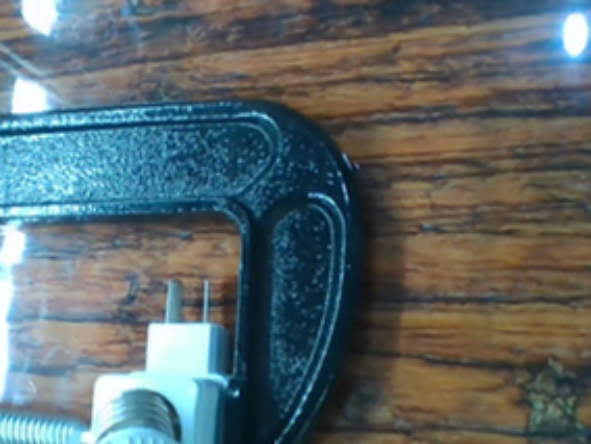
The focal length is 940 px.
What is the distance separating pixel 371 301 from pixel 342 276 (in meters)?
0.019

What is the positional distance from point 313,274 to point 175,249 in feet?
0.203

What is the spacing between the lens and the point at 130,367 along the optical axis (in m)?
0.355

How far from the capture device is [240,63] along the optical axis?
1.186 ft

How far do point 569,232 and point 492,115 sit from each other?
0.152 feet

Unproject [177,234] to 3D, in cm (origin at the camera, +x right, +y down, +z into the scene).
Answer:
(-4.5, 0.5, 35.8)

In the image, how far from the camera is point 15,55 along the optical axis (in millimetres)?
394

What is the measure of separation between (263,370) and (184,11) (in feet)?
0.481

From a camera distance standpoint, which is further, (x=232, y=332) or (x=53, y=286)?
(x=53, y=286)

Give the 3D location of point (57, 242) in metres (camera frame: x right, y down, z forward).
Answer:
(-0.096, 0.008, 0.373)

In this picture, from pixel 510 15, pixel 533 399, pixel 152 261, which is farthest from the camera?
pixel 152 261

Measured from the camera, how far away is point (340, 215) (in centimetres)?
32.4

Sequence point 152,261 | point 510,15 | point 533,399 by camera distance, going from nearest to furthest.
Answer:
1. point 533,399
2. point 510,15
3. point 152,261

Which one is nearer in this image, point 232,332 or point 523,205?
point 523,205

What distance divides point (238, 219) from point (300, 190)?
0.078 feet

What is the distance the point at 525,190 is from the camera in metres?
0.323

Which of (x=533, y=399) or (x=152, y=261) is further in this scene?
(x=152, y=261)

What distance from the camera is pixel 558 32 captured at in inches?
12.95

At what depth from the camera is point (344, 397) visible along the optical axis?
1.079ft

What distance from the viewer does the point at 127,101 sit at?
373mm

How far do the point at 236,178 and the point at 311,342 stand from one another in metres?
0.066

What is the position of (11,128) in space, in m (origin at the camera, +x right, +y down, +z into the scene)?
(-0.115, -0.038, 0.372)

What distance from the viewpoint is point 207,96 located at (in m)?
0.363
